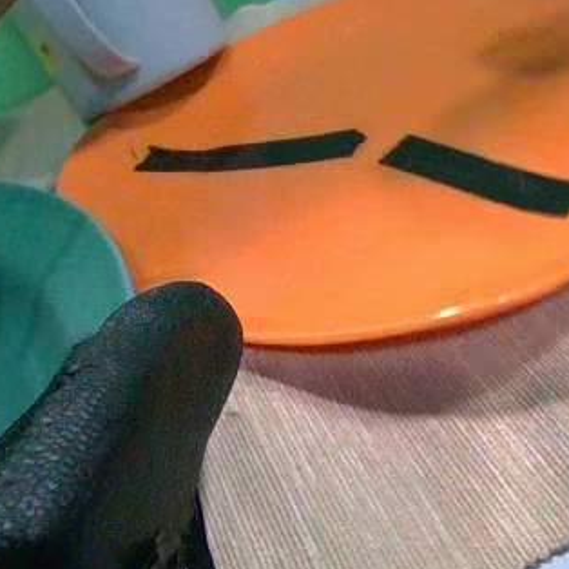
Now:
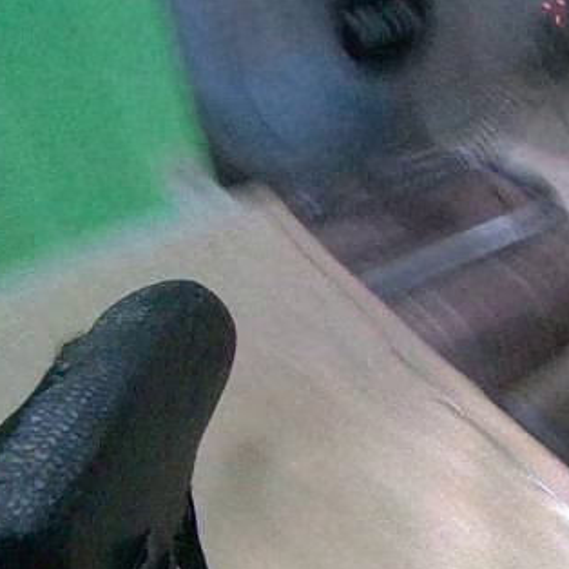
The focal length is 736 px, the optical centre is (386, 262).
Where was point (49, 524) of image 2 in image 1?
on the gripper
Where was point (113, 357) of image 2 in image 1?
on the gripper
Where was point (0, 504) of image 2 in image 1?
on the gripper
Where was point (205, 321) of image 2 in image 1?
on the gripper
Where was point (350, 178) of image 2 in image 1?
out of view
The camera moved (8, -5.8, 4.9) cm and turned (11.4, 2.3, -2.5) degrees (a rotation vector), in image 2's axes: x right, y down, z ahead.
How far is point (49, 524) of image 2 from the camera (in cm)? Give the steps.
In image 1: it moves with the camera, so can't triangulate
Estimated depth ≈ 5.8 cm
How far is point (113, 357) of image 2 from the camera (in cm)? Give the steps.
In image 1: it moves with the camera, so can't triangulate
Estimated depth ≈ 7.5 cm
